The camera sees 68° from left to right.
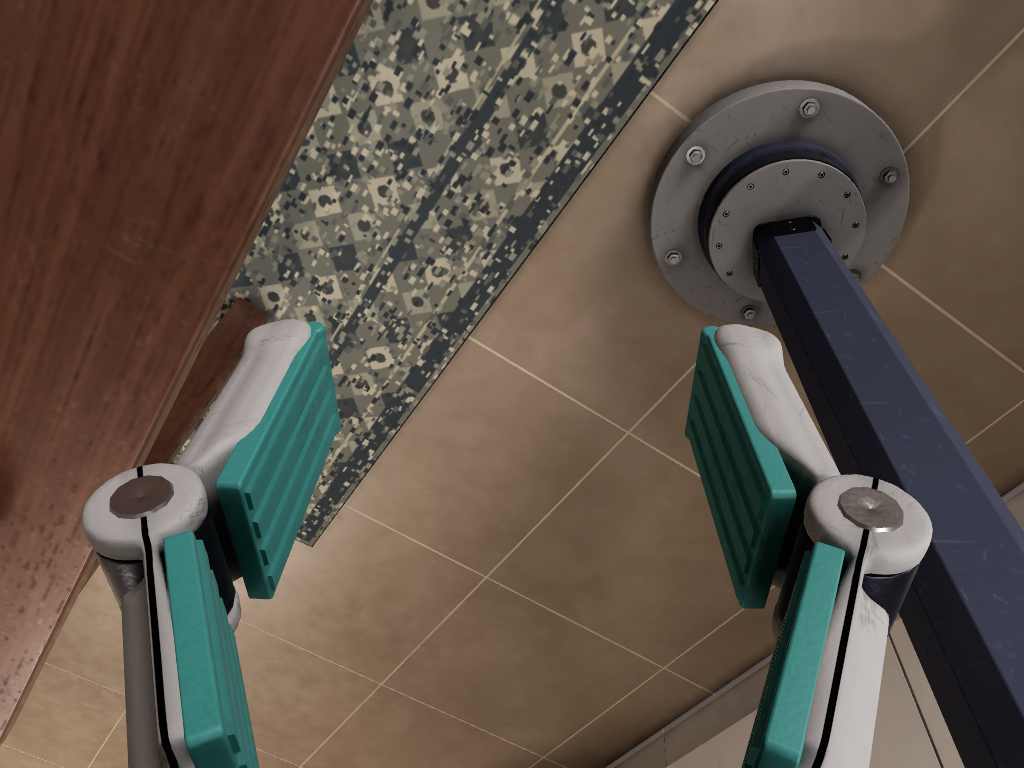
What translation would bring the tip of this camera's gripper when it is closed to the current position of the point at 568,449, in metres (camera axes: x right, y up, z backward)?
(0.106, -0.118, -1.289)

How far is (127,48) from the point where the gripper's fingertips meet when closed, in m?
0.324

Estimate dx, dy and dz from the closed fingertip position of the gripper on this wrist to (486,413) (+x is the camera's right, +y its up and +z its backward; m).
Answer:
(-0.046, -0.050, -1.258)

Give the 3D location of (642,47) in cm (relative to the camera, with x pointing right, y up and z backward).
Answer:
(17.6, 45.4, -102.7)

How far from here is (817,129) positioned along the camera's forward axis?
3.373ft

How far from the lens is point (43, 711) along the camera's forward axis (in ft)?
6.801

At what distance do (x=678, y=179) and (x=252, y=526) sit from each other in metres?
1.057

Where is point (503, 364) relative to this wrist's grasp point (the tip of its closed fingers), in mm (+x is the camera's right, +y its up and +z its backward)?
(-15, 38, -1196)

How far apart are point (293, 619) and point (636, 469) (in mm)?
899

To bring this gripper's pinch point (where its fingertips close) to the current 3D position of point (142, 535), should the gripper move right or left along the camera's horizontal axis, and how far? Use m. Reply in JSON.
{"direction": "left", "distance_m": 0.045}

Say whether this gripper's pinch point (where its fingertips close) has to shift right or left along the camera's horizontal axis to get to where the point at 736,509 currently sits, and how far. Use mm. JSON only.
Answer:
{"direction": "right", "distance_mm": 35}

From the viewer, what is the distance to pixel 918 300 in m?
1.204

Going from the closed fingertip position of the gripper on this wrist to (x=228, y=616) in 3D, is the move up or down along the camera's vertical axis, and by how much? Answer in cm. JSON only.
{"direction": "down", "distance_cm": 2.9}

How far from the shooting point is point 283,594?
67.79 inches

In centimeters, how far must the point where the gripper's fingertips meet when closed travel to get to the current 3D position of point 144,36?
31.8

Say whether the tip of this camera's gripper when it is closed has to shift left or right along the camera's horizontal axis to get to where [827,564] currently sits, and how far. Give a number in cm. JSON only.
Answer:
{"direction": "right", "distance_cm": 3.8}

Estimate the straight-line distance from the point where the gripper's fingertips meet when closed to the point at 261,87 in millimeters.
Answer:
290

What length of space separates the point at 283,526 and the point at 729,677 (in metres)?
1.849

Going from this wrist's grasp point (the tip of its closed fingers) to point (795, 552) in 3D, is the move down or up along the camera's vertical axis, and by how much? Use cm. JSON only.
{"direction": "down", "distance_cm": 1.8}

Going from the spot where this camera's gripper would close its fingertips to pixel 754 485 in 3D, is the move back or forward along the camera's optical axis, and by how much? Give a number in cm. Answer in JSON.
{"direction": "back", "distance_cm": 3.1}
